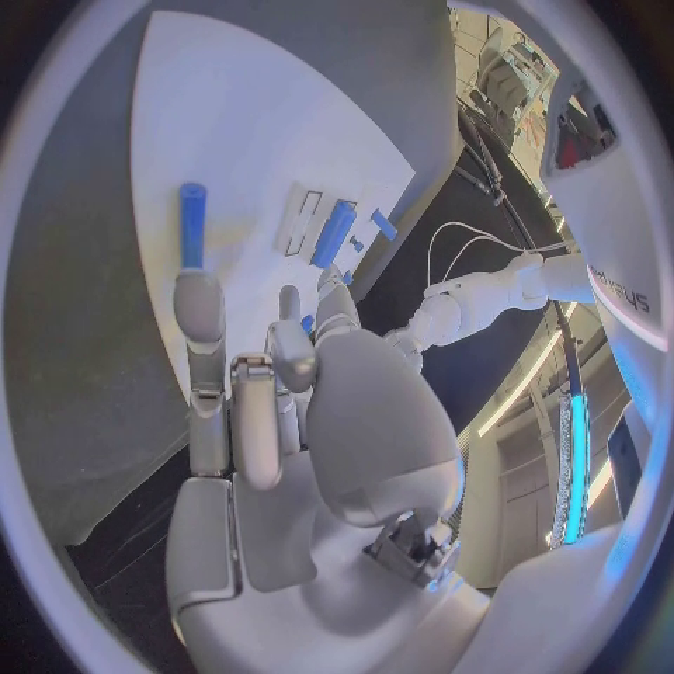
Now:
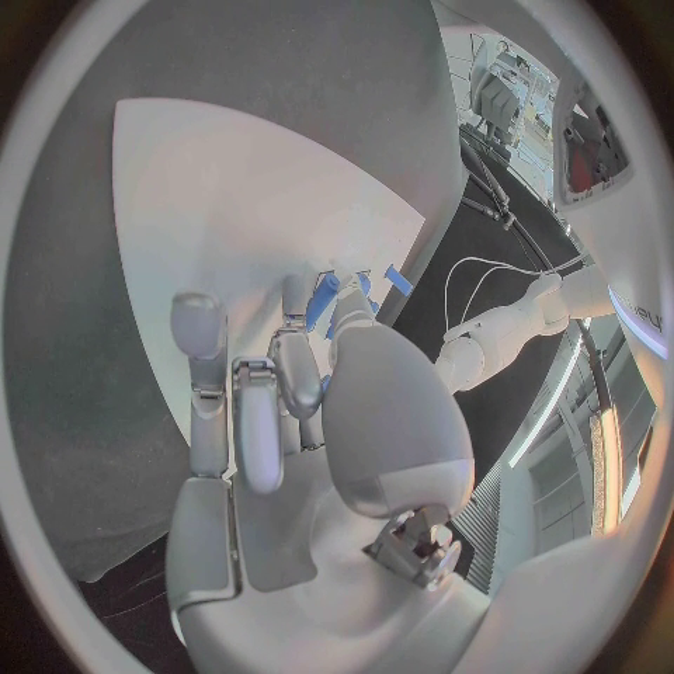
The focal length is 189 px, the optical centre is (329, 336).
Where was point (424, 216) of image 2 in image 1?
[415, 170]
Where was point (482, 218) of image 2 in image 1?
[473, 190]
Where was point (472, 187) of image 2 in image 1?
[467, 158]
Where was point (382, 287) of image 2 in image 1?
[369, 229]
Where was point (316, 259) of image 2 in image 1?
[311, 181]
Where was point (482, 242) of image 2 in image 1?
[470, 211]
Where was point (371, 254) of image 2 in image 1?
[361, 192]
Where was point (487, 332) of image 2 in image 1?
[467, 294]
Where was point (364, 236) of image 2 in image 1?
[356, 172]
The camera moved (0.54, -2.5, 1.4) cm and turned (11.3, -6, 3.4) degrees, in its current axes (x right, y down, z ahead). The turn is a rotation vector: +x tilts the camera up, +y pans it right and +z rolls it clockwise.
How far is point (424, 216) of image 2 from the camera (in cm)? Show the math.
In image 1: (415, 170)
Lens distortion: too large to triangulate
Depth ≈ 28.3 cm
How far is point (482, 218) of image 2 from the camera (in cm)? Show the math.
In image 1: (473, 190)
Lens distortion: too large to triangulate
Depth ≈ 51.2 cm
